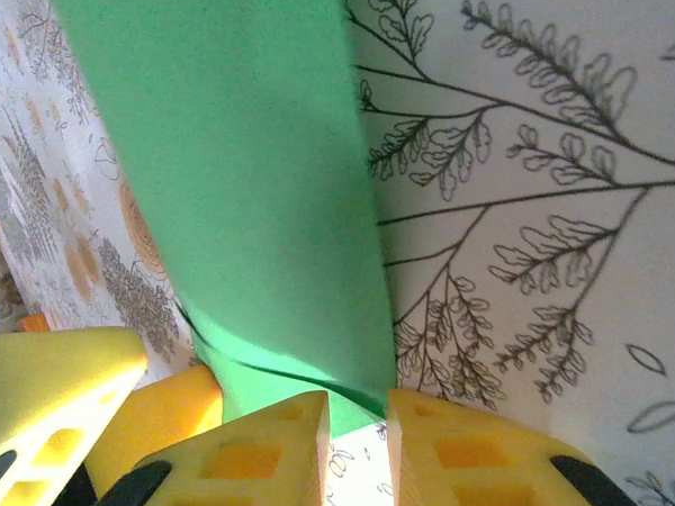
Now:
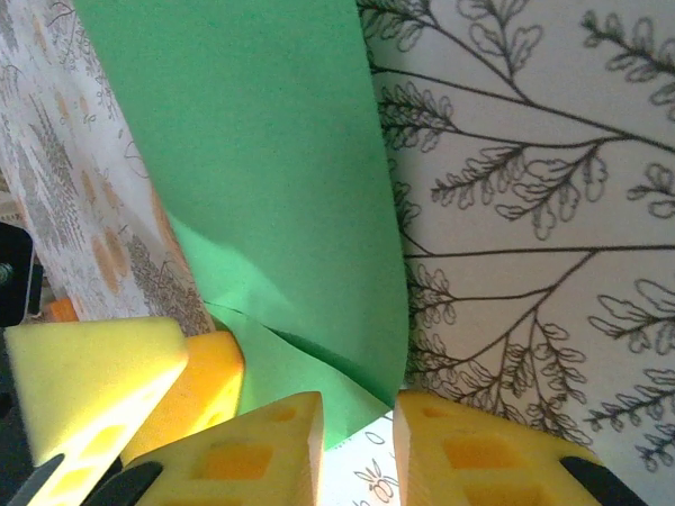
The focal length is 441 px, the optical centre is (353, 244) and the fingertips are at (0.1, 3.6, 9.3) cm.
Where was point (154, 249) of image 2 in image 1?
[124, 250]
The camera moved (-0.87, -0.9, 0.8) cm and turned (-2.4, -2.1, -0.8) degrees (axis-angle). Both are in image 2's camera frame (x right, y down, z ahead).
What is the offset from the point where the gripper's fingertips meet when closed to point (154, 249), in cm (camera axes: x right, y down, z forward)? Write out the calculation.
Same point in image 1: (124, 250)
Lens distortion: small
With the camera's turn undone = (124, 250) rotated by (2.4, 2.1, 0.8) degrees = (144, 229)
Disparity in y = 229 - 249 = -20 px
Pixels from centre = 229 - 244 = -15 px
Depth = (focal length × move down - pixels from centre × move ahead) / disparity = (441 × (-0.9) - (-15) × 0.8) / (-20) = (-396.9 - (-12)) / (-20) = -384.9 / (-20) = 19.2 cm
Right of the camera = (x - centre x) × depth / focal length = (154 - 353) × 19.2 / 441 = -8.7 cm
Down from the camera = (y - centre y) × depth / focal length = (249 - 244) × 19.2 / 441 = 0.2 cm
Offset = (right, down, depth) - fingertips = (-8.7, 0.2, 19.2) - (0.1, 3.6, 9.3) = (-8.8, -3.4, 9.9) cm
Is that point where the fingertips would close? no
